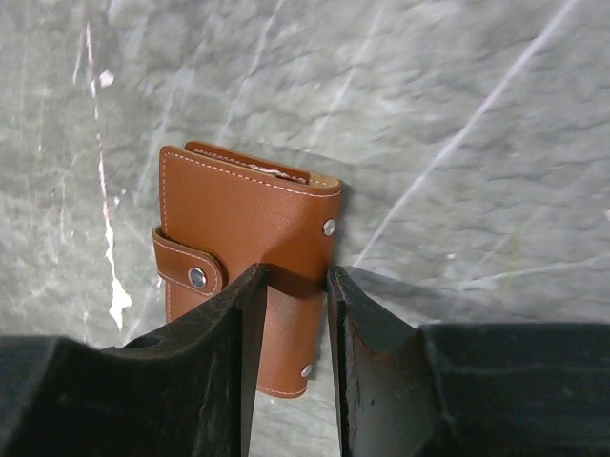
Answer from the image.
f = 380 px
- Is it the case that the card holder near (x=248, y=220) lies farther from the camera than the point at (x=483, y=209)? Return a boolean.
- True
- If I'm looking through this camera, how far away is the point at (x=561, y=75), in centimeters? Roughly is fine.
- Approximately 10 cm.
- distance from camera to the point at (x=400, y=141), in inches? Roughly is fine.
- That's 5 in.
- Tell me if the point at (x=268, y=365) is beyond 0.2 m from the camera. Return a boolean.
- False
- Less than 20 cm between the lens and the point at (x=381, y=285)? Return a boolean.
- True
